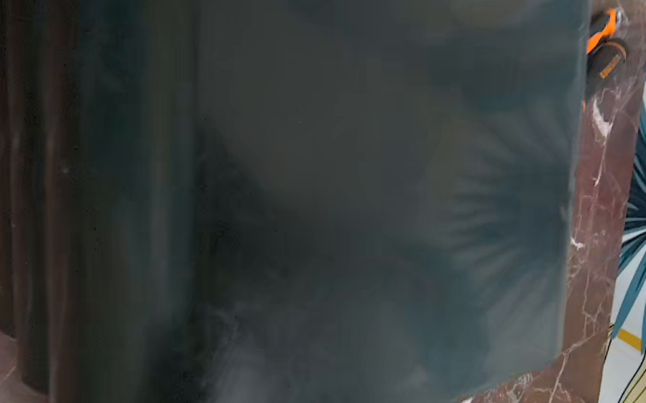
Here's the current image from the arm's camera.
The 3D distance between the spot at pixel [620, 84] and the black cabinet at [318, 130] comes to six hundred ninety-three millimetres.
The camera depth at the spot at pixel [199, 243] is one hundred three millimetres.
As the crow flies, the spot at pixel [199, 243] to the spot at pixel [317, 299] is thirty-one millimetres.
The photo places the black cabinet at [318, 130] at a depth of one hundred eighteen millimetres.
